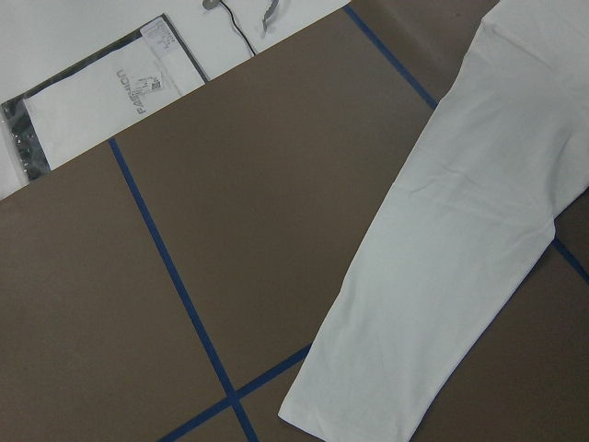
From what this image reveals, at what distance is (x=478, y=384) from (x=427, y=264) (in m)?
0.136

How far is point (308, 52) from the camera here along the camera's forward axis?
62.9 cm

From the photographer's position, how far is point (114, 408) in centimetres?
48.6

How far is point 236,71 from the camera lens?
63.4 cm

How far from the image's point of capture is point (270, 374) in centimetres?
47.8

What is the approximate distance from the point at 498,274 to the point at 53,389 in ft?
1.744

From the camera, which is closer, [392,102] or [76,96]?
[392,102]

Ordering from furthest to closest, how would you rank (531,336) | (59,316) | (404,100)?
(404,100)
(59,316)
(531,336)

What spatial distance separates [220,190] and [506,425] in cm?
42.2

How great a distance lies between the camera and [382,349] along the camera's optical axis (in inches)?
18.52

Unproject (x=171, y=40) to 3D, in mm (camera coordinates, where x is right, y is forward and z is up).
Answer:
(-232, 806, 346)

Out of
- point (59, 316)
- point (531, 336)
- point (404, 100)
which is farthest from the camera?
point (404, 100)

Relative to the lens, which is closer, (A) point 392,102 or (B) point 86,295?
(B) point 86,295

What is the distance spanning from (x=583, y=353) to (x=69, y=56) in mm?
945

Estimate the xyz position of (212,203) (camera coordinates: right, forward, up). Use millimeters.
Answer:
(-109, 562, 27)

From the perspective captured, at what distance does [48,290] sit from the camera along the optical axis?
54.7 cm

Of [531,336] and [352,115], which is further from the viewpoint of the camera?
[352,115]

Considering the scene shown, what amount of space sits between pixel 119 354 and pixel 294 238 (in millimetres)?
249

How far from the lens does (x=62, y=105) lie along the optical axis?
78.3 centimetres

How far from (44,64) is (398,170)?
2.342 feet

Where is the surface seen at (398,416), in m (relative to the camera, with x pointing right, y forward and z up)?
(0.108, 0.445, -0.201)

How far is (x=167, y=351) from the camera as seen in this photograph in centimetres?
50.1

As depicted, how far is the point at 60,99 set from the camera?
0.787 metres
